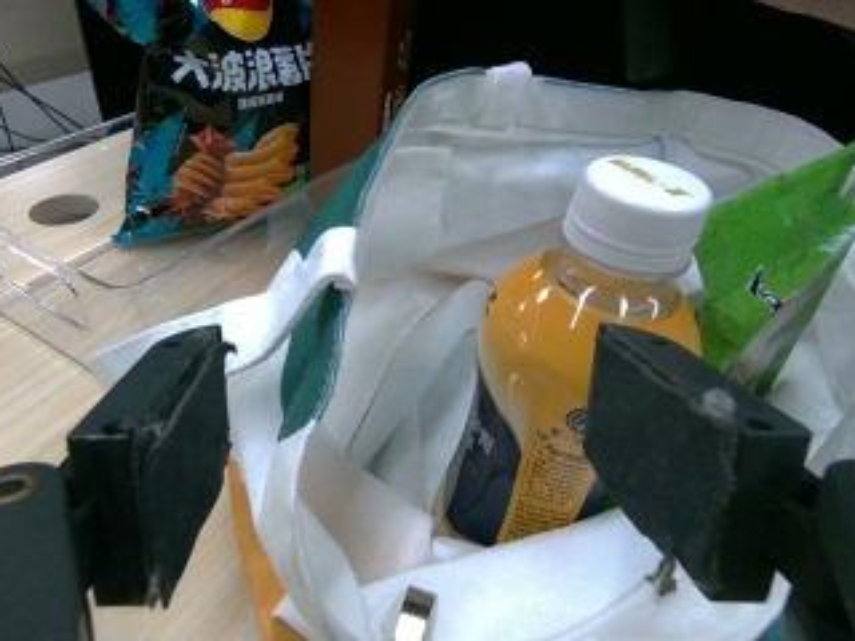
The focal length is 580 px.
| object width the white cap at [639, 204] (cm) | 3 |
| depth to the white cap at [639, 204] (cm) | 13 |
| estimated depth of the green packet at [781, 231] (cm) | 17 |
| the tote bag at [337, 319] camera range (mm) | 161 |
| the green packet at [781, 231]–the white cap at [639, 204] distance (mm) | 79 |
